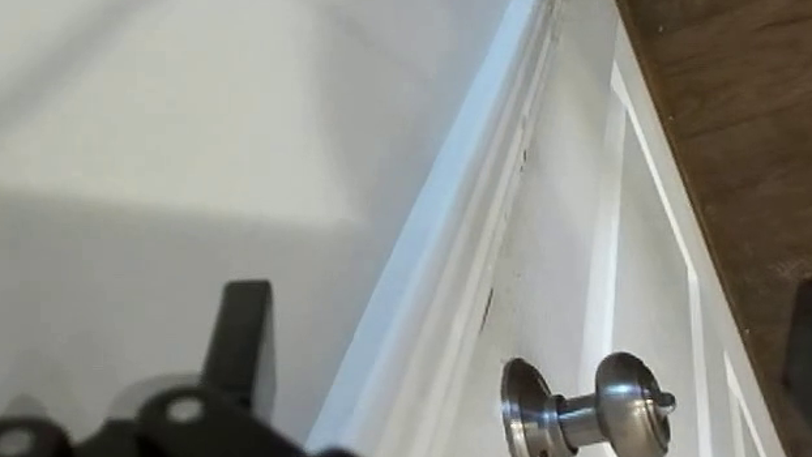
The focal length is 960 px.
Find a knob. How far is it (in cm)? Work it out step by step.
Position in the image: (618, 415)
Edges: (505, 434), (668, 425)
Apparent span = sqrt((668 - 505)^2 + (434 - 425)^2) = 163 px
Actual span ≈ 7.1 cm
Distance = focal length * actual span / apparent span = 960 * 7.1 / 163 = 41.8 cm
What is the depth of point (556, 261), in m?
0.589
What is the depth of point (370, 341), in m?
0.296
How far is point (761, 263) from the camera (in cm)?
144.9
